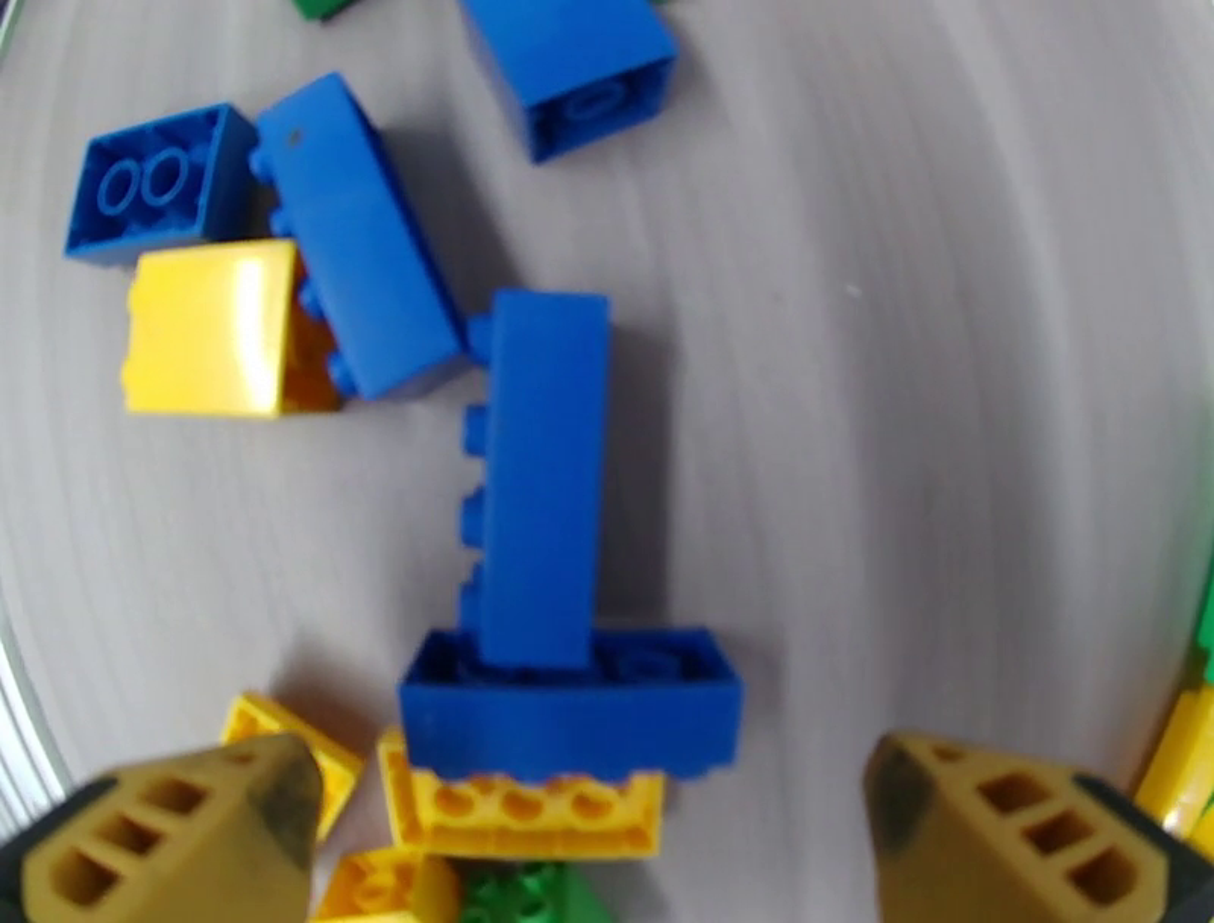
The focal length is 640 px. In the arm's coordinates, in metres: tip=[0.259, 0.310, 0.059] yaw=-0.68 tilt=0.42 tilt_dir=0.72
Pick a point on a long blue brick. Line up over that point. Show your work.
Long blue brick: pixel (531, 480)
Where the gripper would land: (605, 730)
Gap right in the picture ≈ -0.011 m
Gap up in the picture ≈ 0.046 m
Picture right, in the arm's axes = (cos(yaw), sin(yaw)) = (cos(-0.68), sin(-0.68)) = (0.778, -0.629)
Picture up, in the arm's axes = (-sin(yaw), cos(yaw)) = (0.629, 0.778)
Move = gap right × picture right + gap up × picture up = -0.011 × (0.778, -0.629) + 0.046 × (0.629, 0.778) = (0.020, 0.043) m
Goal = tip + move = (0.259, 0.310) + (0.020, 0.043) = (0.279, 0.353) m
Length of the move = √(0.020² + 0.043²) = 0.047 m
Lined up to begin with (within 0.02 m)? 0.047 ≥ 0.02, so no
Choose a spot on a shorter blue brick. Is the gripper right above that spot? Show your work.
Shorter blue brick: pixel (569, 706)
Where the gripper would land: (605, 730)
Gap right in the picture ≈ -0.007 m
Gap up in the picture ≈ 0.005 m
Picture right, in the arm's axes = (cos(yaw), sin(yaw)) = (cos(-0.68), sin(-0.68)) = (0.778, -0.629)
Picture up, in the arm's axes = (-sin(yaw), cos(yaw)) = (0.629, 0.778)
Move = gap right × picture right + gap up × picture up = -0.007 × (0.778, -0.629) + 0.005 × (0.629, 0.778) = (-0.002, 0.008) m
Goal = tip + move = (0.259, 0.310) + (-0.002, 0.008) = (0.257, 0.318) m
Length of the move = √((-0.002)² + 0.008²) = 0.008 m
Lined up (within 0.02 m)? 0.008 < 0.02, so yes
